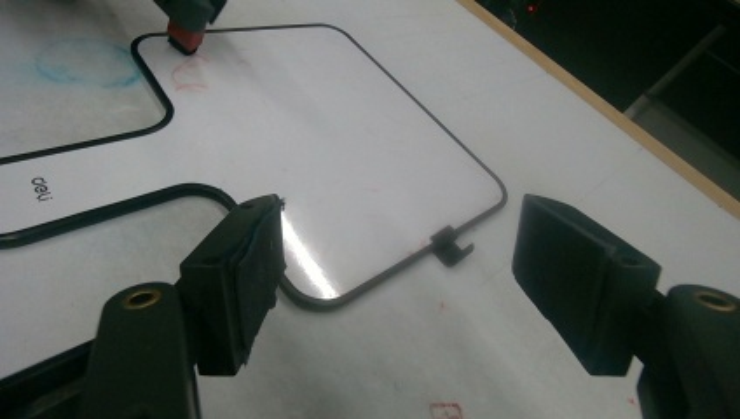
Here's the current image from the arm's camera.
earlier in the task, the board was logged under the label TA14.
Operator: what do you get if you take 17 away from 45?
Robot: 45 minus 17 is 28.
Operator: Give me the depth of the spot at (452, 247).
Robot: Roughly 0.20 m.
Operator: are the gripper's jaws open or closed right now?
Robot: the jaws are open, with a gap between them.
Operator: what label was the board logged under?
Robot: TA14
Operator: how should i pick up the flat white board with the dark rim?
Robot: grip it by the rim, gently
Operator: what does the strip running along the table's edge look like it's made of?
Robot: it looks like it's made of wood.
